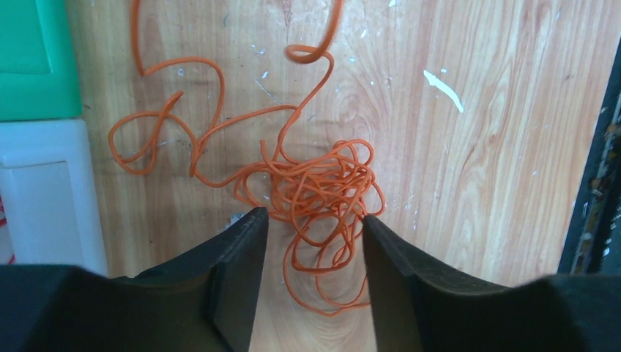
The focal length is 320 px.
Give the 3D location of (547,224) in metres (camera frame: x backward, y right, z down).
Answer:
(-0.216, 0.160, 0.031)

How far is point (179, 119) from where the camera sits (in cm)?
15.7

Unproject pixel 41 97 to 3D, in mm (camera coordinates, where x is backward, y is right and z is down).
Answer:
(-111, -98, -29)

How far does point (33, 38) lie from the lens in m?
0.108

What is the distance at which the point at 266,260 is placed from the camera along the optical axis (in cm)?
18.6

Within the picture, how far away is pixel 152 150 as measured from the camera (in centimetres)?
15.9

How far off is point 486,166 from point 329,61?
0.382 feet

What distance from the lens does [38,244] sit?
120mm

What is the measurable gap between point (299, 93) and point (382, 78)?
0.046 metres

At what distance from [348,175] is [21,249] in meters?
0.142

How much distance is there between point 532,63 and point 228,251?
19.8 centimetres

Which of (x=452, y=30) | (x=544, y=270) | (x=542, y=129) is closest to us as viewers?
(x=452, y=30)

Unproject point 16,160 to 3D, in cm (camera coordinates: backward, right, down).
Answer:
(-10.9, -10.4, -0.7)

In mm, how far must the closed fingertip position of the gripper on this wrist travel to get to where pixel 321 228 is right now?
37

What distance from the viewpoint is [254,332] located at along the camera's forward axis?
198 mm

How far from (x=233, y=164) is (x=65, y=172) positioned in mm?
71

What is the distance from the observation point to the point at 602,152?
0.234m

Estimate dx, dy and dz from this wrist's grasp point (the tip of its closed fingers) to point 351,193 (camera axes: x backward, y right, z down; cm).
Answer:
(-3.1, 2.1, -1.1)

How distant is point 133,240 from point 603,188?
0.322 metres

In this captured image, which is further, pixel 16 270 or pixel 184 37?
pixel 184 37

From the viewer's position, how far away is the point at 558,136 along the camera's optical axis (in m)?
0.199

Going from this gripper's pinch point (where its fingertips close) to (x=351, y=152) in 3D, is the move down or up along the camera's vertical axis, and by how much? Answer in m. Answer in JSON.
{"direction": "up", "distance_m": 0.034}

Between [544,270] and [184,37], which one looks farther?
[544,270]

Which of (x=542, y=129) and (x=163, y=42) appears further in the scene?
(x=542, y=129)

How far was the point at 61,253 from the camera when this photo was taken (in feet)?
0.414

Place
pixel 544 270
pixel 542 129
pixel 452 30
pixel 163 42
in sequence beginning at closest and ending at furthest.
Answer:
1. pixel 163 42
2. pixel 452 30
3. pixel 542 129
4. pixel 544 270

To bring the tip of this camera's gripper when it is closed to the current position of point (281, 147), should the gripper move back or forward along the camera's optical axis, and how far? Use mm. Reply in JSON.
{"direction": "forward", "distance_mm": 20}
